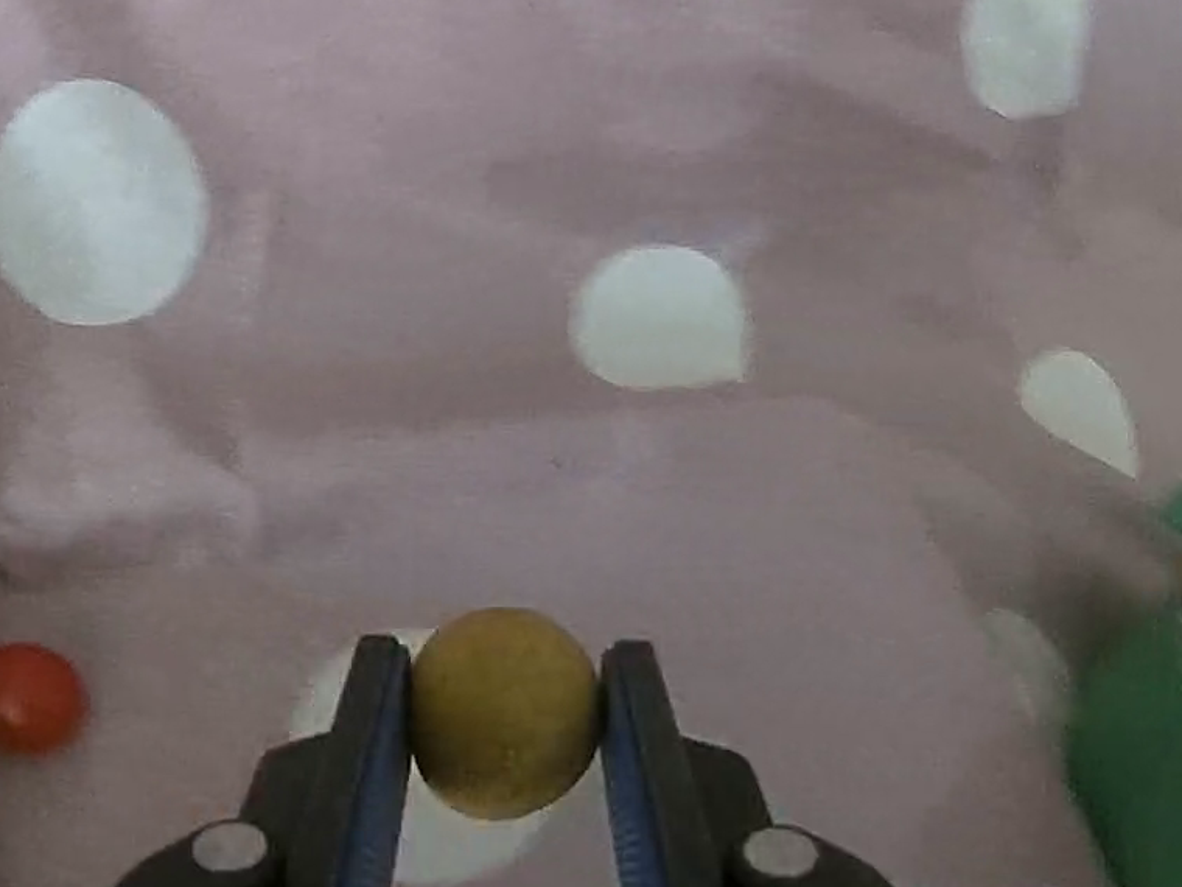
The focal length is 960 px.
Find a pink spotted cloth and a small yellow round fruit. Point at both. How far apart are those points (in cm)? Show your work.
Pink spotted cloth: at (258, 25), depth ≈ 25.2 cm
Small yellow round fruit: at (500, 687), depth ≈ 11.1 cm
Gap across the image ≈ 16.4 cm
Depth gap = 25.2 − 11.1 = 14.1 cm
Straight-line distance = √(gap across the image² + depth gap²) = √(16.4² + 14.1²) = 21.6 cm
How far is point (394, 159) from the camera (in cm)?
28.9
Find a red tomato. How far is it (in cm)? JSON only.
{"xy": [25, 693], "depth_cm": 20.2}
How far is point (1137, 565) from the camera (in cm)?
30.7
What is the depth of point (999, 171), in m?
0.331
